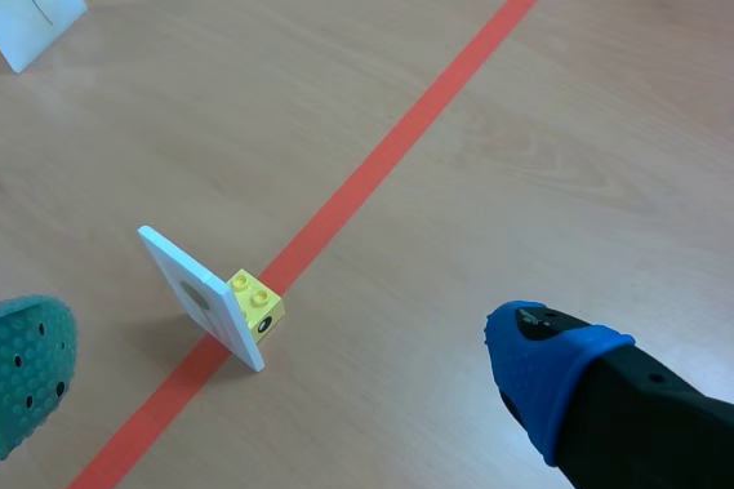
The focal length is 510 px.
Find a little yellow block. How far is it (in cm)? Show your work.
Location: (262, 306)
Opposite edges: (244, 270), (271, 326)
Apparent span = sqrt((271 - 244)**2 + (326 - 270)**2) = 62 px
Actual span ~ 3.5 cm
Depth = focal length * actual span / apparent span = 510 * 3.5 / 62 = 28.8 cm
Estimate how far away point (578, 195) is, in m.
0.328
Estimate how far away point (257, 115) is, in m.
0.373
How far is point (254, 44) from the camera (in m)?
0.406
